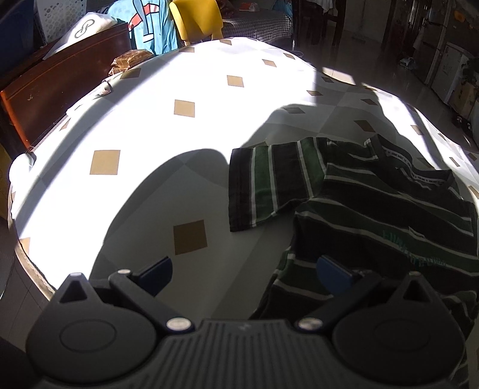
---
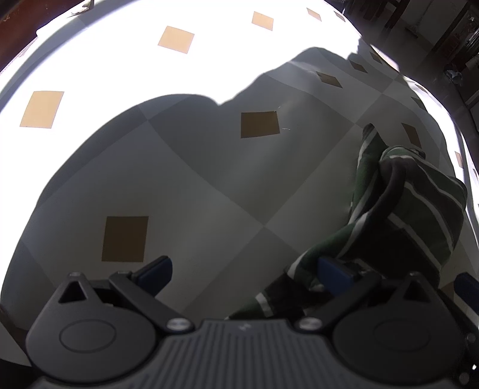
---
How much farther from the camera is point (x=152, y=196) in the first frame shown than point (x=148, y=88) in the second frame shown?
96 mm

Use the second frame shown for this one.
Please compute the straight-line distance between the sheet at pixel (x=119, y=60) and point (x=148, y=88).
about 58 mm

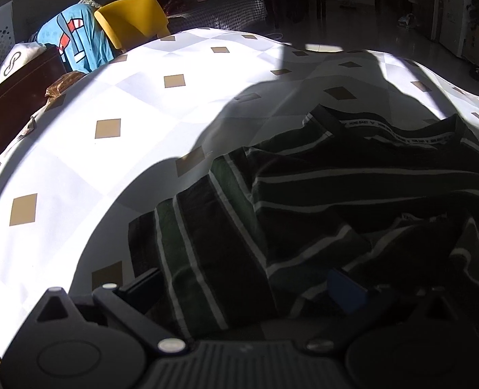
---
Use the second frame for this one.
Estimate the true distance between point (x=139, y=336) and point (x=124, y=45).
about 296 mm

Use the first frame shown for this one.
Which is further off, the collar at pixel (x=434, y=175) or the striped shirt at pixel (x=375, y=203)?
the collar

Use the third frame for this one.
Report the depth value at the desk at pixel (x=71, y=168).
about 309 mm

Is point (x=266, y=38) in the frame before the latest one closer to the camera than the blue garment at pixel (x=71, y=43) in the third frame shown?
yes

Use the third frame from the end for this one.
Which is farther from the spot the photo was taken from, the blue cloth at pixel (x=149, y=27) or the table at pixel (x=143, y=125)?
the blue cloth

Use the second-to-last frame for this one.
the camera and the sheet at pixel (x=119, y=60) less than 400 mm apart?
yes

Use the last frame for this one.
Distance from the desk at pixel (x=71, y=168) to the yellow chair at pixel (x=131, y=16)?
about 585 mm

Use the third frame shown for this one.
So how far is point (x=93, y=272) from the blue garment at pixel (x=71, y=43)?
about 632 mm

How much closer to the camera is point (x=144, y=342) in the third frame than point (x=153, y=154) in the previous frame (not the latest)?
150 mm

